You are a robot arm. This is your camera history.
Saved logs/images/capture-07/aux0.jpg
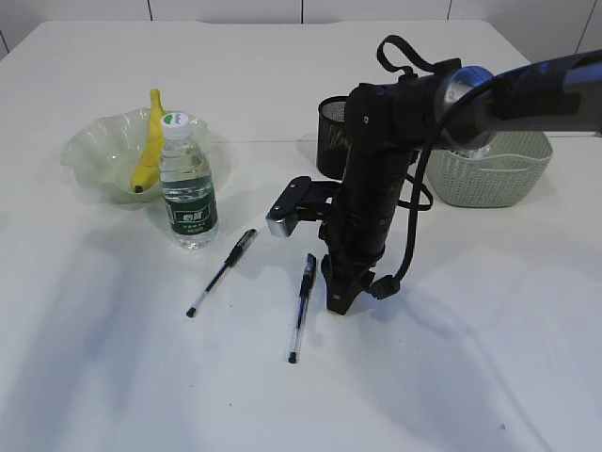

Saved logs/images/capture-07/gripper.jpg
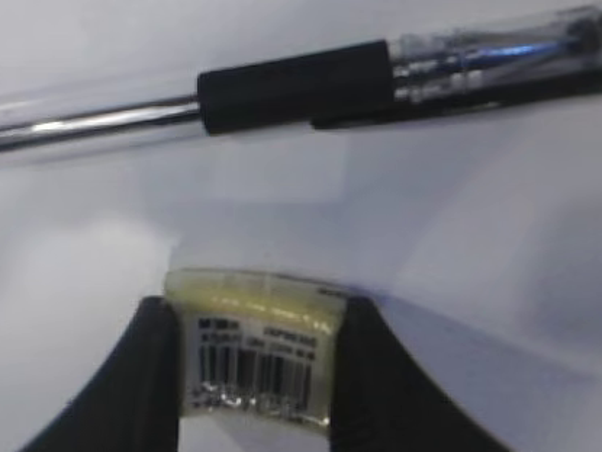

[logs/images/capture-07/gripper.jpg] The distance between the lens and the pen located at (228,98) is 0.10 m.
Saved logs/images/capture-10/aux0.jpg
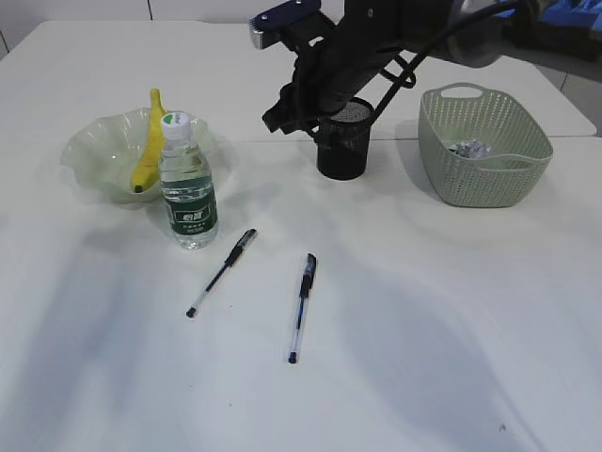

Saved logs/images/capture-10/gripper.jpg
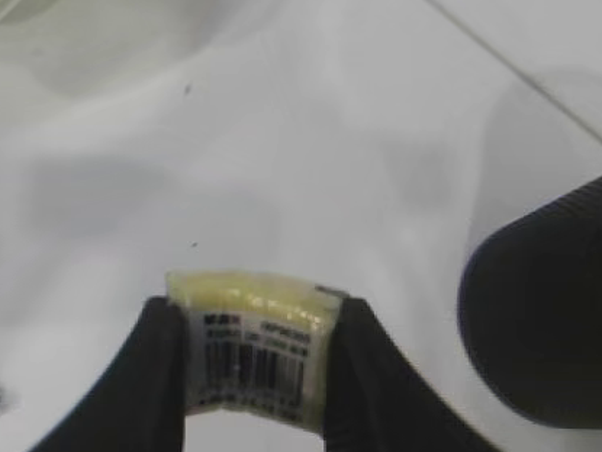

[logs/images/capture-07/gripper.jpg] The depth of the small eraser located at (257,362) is 0.11 m.
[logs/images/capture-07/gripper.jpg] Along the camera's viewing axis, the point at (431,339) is 0.12 m out.
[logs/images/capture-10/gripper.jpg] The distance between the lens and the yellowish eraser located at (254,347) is 0.11 m.
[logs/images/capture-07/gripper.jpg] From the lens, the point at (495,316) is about 0.12 m away.
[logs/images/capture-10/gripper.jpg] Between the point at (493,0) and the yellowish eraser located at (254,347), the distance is 0.26 m.
